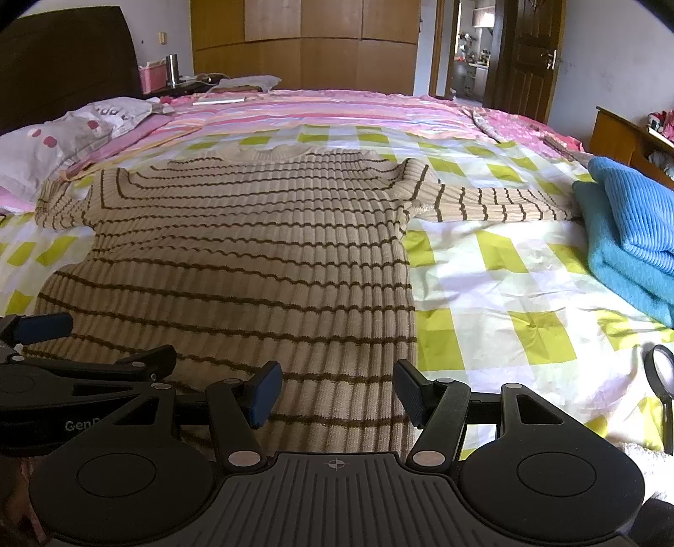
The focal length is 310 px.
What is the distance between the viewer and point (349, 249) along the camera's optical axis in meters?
0.28

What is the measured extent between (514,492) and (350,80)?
2.48 meters

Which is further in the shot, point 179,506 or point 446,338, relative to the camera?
point 446,338

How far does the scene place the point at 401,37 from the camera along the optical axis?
5.546 feet

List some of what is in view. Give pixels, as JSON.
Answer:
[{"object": "magnifying glass", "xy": [663, 374]}]

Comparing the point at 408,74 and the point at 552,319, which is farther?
the point at 408,74

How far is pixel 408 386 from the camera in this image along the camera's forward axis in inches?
4.40

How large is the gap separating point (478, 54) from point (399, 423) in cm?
652.7

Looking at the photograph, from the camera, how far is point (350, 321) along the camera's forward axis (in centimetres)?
21.8

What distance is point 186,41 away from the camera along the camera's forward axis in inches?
61.65

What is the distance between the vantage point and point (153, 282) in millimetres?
231

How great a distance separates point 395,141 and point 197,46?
226.5 cm

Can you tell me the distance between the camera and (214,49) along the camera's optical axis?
5.582ft

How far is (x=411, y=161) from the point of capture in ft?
1.19

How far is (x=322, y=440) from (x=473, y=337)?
136mm

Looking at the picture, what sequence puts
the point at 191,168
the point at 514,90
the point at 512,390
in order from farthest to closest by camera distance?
the point at 514,90, the point at 191,168, the point at 512,390

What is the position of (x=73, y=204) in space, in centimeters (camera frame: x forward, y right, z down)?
(36.9, -43.7, -14.4)

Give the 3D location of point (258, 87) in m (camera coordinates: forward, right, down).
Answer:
(1.251, -0.383, -0.981)
